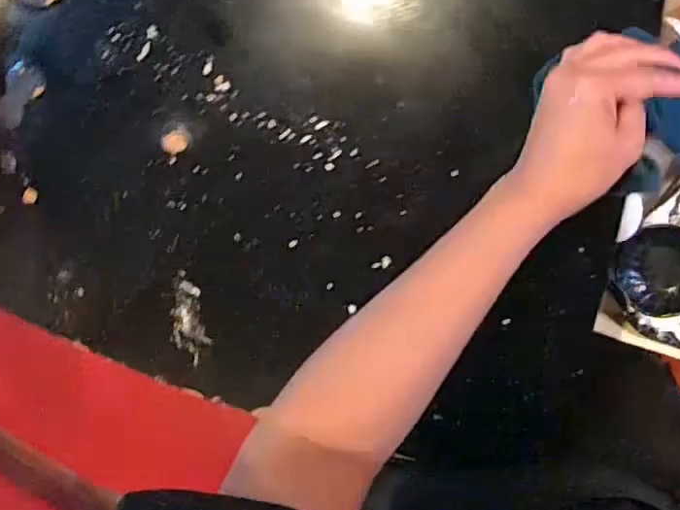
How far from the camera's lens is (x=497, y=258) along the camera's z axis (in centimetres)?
33.9

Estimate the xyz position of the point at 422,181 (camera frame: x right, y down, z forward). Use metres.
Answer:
(0.061, -0.055, 0.438)

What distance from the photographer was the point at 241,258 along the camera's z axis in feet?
1.705

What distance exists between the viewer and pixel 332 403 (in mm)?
325

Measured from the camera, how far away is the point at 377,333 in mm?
331

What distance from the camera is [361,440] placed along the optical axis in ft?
1.085

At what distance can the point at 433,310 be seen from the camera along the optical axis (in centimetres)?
33.6

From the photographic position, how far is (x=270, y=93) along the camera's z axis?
0.453 m

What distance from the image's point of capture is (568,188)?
32.5 centimetres

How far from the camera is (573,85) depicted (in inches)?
11.97

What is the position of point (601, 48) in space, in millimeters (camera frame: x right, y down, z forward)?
(153, -122, 313)
